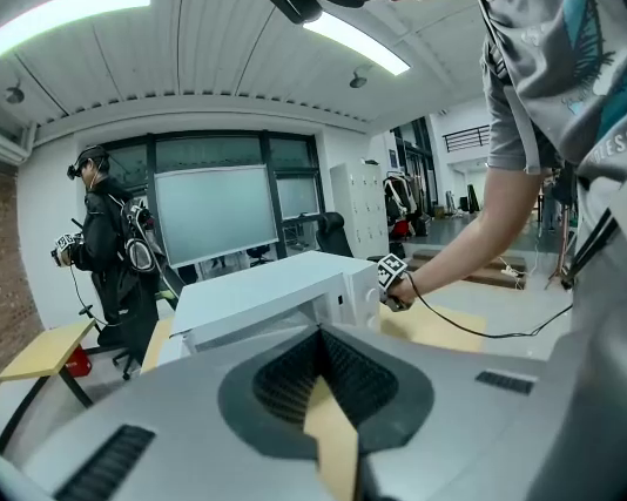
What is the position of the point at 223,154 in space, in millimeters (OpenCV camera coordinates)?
(-1420, -1486, 2380)

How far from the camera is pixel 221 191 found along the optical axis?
7.911 ft

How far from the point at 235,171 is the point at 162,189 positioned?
109.9cm

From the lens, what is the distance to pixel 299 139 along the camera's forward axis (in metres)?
3.137

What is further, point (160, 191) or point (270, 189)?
point (270, 189)

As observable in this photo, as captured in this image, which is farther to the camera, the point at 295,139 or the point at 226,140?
the point at 295,139

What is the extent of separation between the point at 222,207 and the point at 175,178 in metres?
0.791

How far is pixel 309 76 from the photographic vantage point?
200.4 cm

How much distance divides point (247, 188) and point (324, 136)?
1.746 meters

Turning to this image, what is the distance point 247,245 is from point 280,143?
1.947 m

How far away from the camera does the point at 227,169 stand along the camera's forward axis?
7.932ft

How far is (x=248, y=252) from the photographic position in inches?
110.78

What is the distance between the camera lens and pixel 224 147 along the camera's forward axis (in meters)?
2.370

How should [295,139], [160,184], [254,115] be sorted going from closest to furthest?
[160,184] → [254,115] → [295,139]

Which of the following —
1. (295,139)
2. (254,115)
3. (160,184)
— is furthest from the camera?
(295,139)

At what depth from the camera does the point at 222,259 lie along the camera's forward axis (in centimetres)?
258.7

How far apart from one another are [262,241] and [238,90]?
2402 millimetres

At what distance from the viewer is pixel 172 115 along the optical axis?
5.298ft

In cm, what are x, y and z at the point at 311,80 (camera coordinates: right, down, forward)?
(-5.2, -267.6, 208.9)

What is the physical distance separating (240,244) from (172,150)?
1.758 metres

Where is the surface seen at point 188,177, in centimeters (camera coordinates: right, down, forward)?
(-178.5, -100.5, 210.2)

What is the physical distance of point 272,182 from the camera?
9.426ft

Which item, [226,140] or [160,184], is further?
[226,140]
